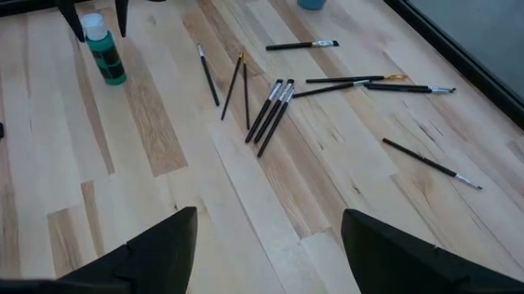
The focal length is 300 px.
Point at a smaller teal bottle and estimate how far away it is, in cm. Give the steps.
Position in the image: (98, 35)
Opposite edges: (92, 54), (113, 43)
Apparent span = √((113 - 92)² + (54 - 43)²) = 24 px
Actual span ≈ 3.1 cm
Distance from the camera = focal length × actual span / apparent span = 300 × 3.1 / 24 = 38.8 cm
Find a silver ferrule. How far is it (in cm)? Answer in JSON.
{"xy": [323, 43], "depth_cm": 53.3}
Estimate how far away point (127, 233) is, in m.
0.354
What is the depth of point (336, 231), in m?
0.369
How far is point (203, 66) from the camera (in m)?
0.490
